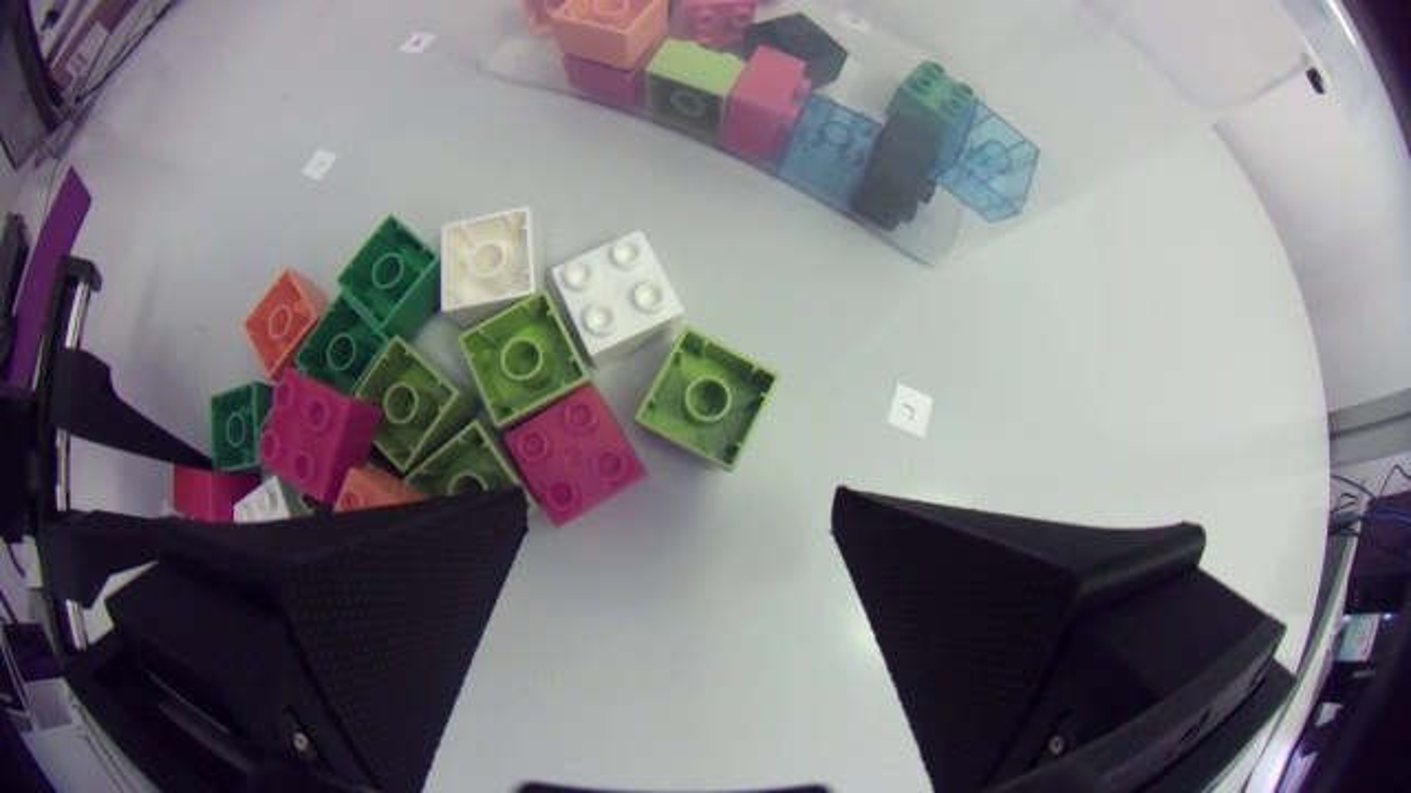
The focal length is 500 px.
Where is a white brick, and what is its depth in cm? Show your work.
Pixel: (614, 289)
Opposite edges: (595, 249), (639, 346)
Size in pixels = √((639 - 595)² + (346 - 249)²) = 107 px
Actual size ≈ 3.3 cm
Depth = focal length × actual size / size in pixels = 500 × 3.3 / 107 = 15.4 cm
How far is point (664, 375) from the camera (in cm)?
14.2
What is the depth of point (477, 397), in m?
0.16
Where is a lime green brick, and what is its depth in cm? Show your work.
Pixel: (713, 386)
Opposite edges: (682, 446), (730, 351)
Size in pixels = √((730 - 682)² + (446 - 351)²) = 106 px
Actual size ≈ 3.1 cm
Depth = focal length × actual size / size in pixels = 500 × 3.1 / 106 = 14.6 cm
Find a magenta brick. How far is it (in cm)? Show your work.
Pixel: (576, 459)
Opposite edges: (546, 411), (600, 501)
Size in pixels = √((600 - 546)² + (501 - 411)²) = 105 px
Actual size ≈ 3.0 cm
Depth = focal length × actual size / size in pixels = 500 × 3.0 / 105 = 14.3 cm
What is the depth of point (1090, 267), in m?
0.18
